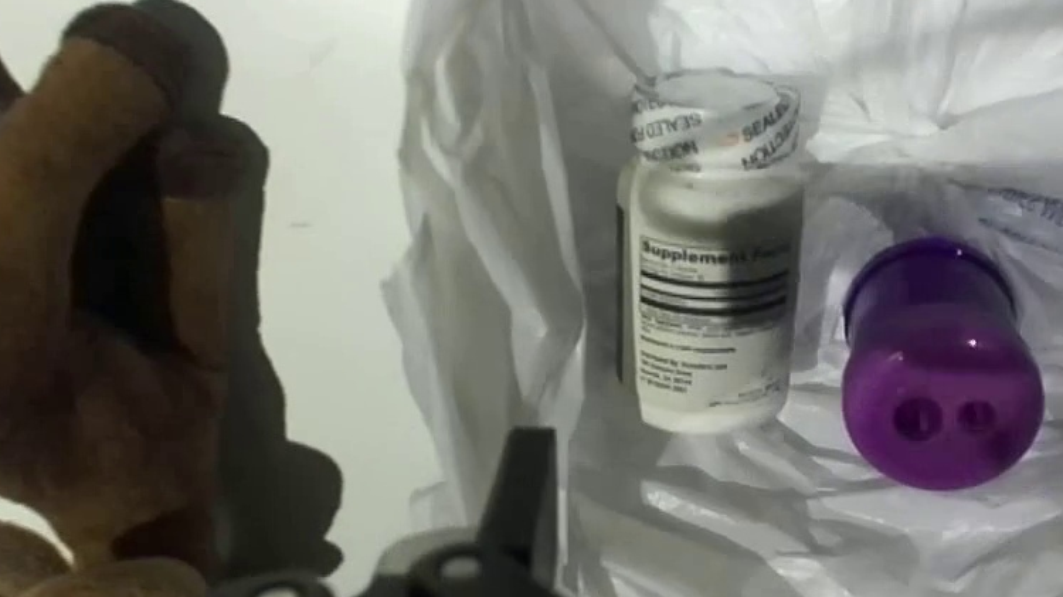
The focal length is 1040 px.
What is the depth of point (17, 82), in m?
0.295
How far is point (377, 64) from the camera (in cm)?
28.0
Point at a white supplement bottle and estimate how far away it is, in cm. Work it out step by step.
Location: (709, 183)
Edges: (710, 71), (710, 433)
Apparent size = 433 - 71 = 362 px
Physical size ≈ 8.9 cm
Distance = focal length · physical size / apparent size = 1040 · 8.9 / 362 = 25.6 cm
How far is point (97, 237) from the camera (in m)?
0.271
